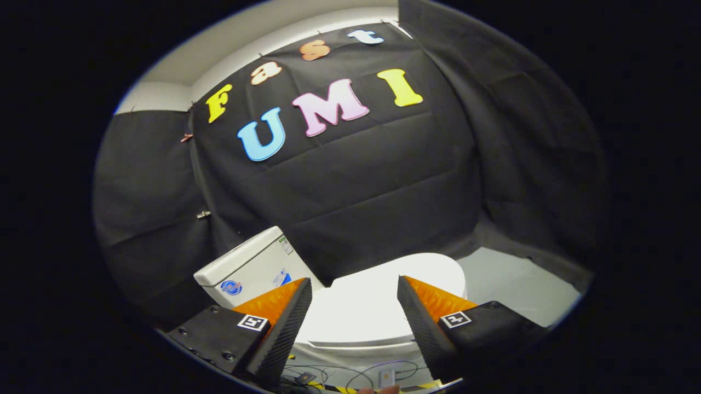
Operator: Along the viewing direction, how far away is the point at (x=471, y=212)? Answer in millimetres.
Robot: 955 mm.
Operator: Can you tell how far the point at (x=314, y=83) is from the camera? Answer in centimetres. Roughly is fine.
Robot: 80 cm.
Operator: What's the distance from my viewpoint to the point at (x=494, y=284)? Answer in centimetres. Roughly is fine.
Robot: 57 cm.
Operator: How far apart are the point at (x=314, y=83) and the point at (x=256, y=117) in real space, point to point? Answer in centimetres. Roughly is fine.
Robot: 42 cm.
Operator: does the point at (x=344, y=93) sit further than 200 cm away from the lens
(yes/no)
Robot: No.
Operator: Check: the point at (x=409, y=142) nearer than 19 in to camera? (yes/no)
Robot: No.
